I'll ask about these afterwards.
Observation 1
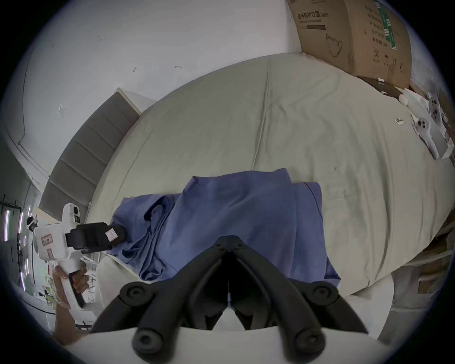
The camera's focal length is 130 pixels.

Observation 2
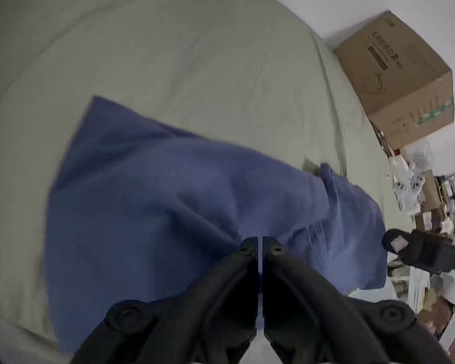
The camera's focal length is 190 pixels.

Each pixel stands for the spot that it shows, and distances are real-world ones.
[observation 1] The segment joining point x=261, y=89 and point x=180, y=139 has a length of 29.8 centimetres.
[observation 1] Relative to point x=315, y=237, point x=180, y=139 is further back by 23.7 centimetres.
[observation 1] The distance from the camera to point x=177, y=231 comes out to 19.0 centimetres.
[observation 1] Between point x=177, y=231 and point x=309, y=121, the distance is 31.8 centimetres.
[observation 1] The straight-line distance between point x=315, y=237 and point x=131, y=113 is 145.5 centimetres.
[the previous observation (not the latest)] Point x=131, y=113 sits 93.2 centimetres from the camera.
